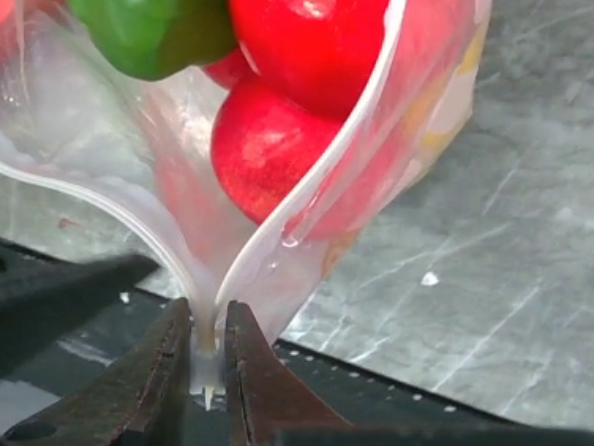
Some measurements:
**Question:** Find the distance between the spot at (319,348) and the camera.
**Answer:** 41.6 cm

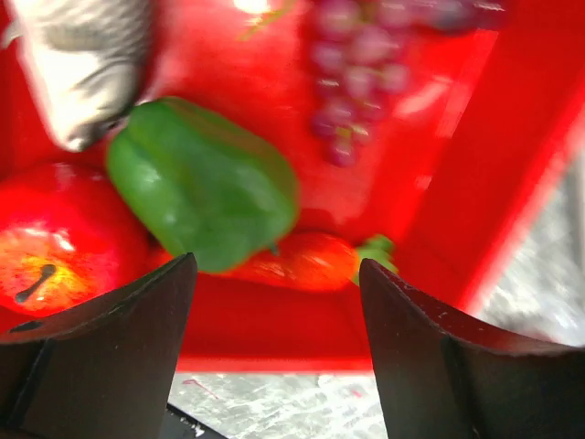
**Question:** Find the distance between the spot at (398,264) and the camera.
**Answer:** 27.6 cm

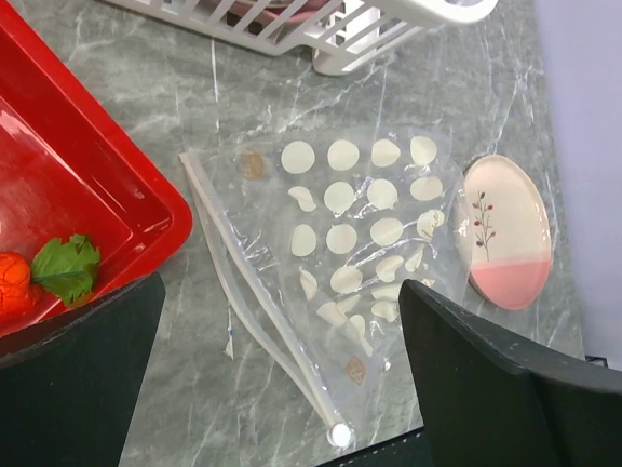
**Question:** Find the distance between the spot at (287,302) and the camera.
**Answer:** 38.3 cm

